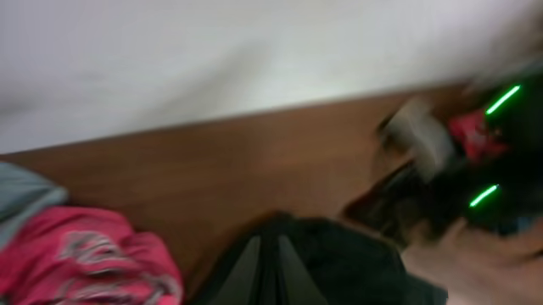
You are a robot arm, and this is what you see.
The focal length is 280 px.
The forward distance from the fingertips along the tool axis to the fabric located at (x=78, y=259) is 0.21 m.
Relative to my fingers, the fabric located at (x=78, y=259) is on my left.
